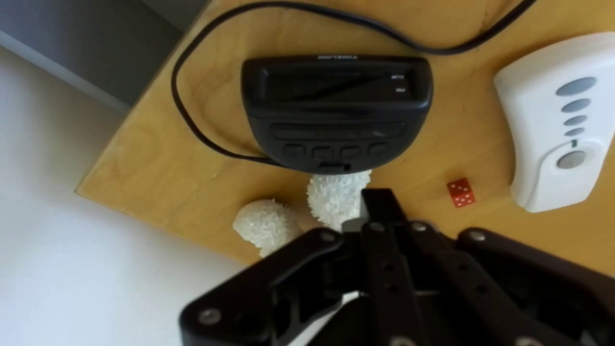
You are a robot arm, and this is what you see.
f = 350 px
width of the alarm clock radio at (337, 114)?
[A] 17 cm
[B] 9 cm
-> B
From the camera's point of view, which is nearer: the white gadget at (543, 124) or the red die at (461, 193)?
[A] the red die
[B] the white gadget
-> B
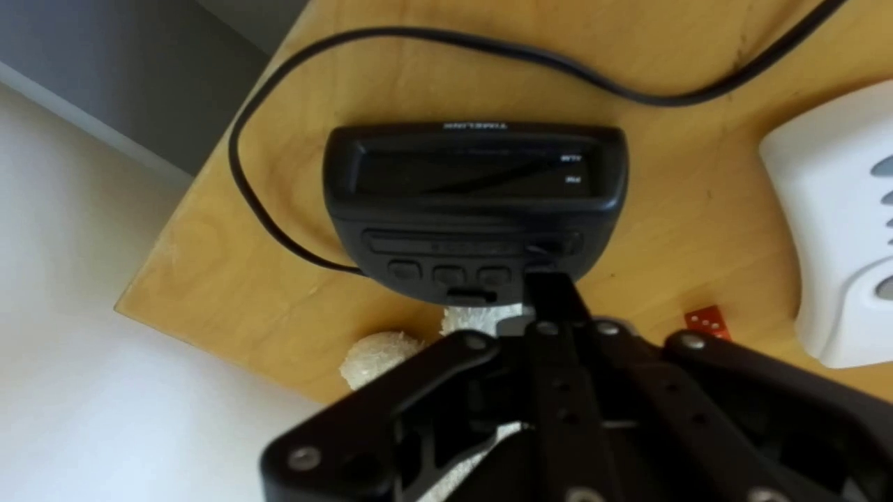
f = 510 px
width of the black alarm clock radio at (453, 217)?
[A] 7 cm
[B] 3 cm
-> A
